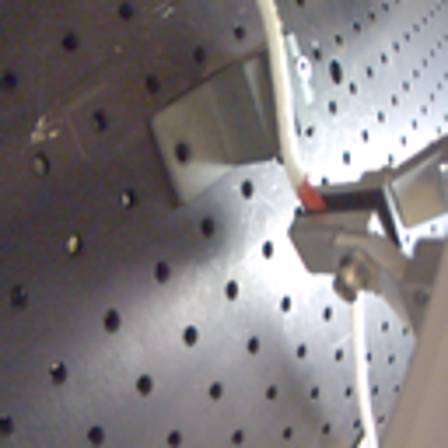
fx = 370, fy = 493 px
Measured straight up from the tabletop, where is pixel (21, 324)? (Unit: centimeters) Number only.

0.0

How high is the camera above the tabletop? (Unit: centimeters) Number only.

13.2

